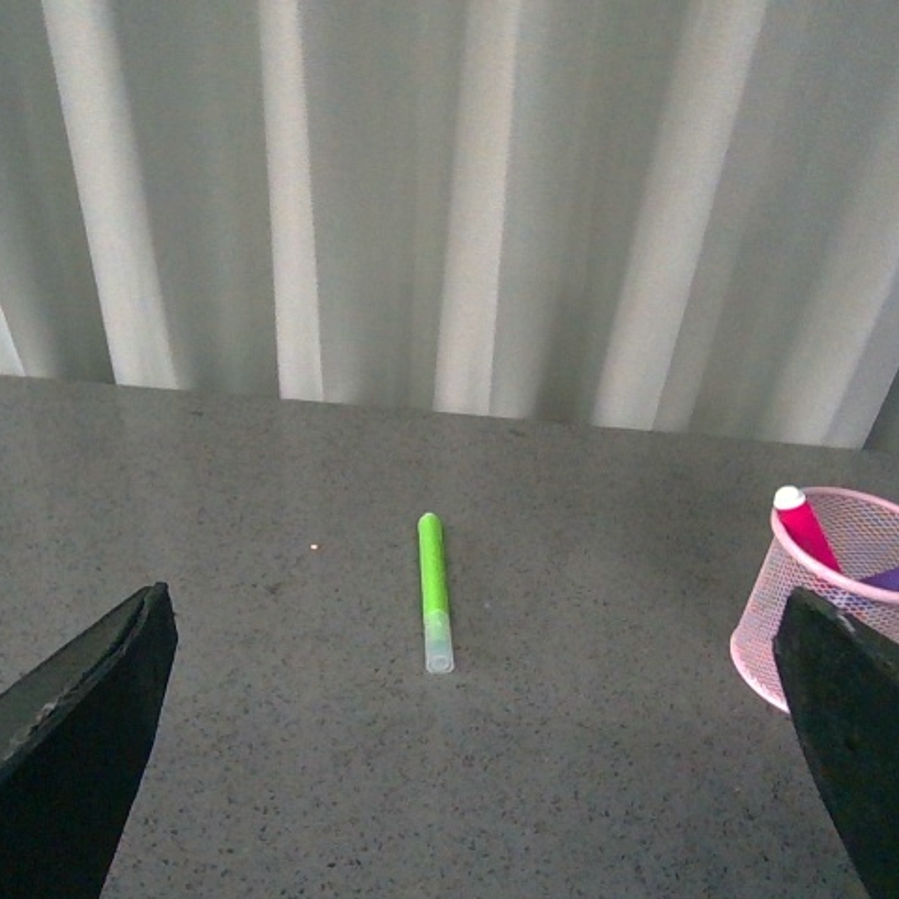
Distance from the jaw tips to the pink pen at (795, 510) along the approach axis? Approximately 25 cm.
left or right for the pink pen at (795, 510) Right, judging by the image.
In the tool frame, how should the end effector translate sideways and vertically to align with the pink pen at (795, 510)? You'd move 20 cm to the right and 15 cm down.
